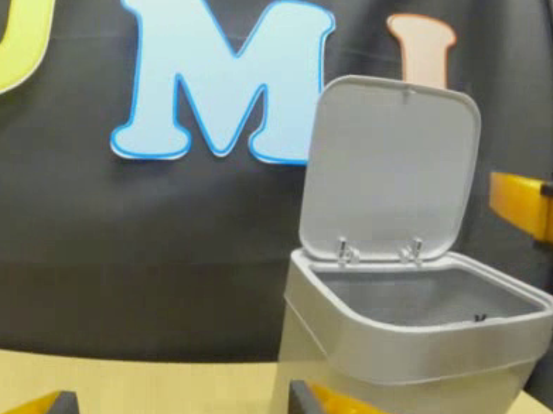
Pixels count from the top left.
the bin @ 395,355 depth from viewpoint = 303 mm
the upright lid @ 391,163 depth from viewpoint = 509 mm
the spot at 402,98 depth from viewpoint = 493 mm
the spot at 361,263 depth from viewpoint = 524 mm
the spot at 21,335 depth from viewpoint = 682 mm
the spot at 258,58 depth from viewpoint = 740 mm
